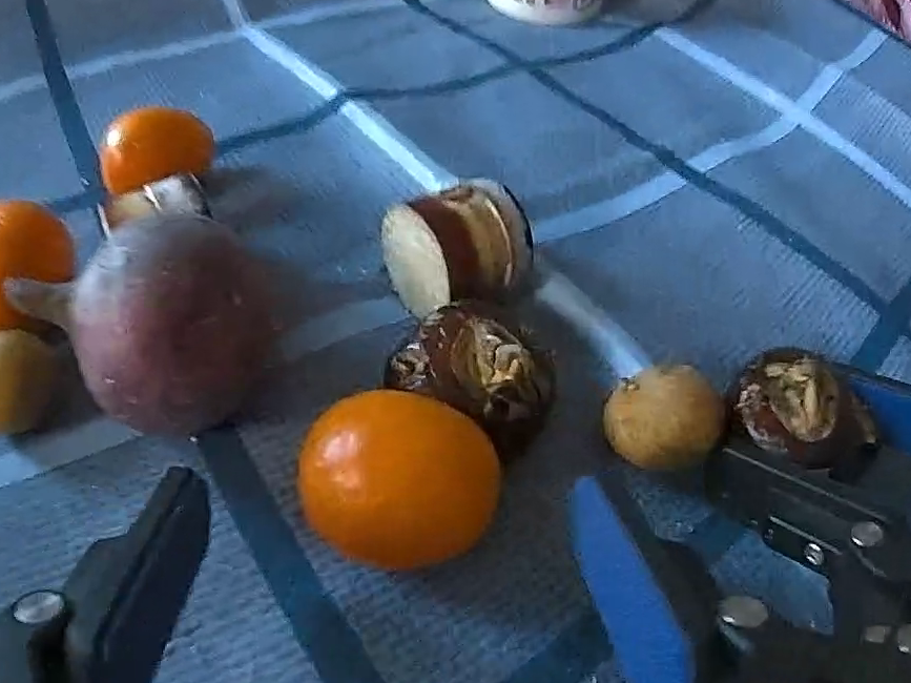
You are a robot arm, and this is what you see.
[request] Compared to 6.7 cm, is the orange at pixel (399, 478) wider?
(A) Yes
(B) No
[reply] B
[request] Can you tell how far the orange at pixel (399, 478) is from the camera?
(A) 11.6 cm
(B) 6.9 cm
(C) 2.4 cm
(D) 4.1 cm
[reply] A
